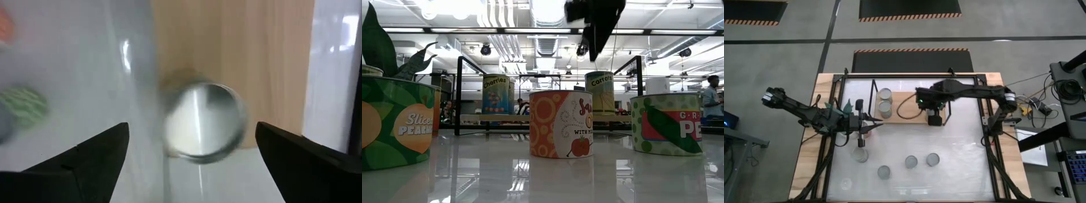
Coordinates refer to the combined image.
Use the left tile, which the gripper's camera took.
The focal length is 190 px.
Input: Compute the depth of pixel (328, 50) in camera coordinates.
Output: Estimated at 29 cm.
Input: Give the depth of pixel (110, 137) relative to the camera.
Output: Approximately 8 cm.
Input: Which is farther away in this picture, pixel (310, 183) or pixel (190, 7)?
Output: Pixel (190, 7) is the farther one.
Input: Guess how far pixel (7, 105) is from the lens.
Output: Close to 23 cm.
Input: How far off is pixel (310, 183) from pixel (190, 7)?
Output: approx 21 cm
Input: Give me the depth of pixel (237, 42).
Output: About 23 cm from the camera.
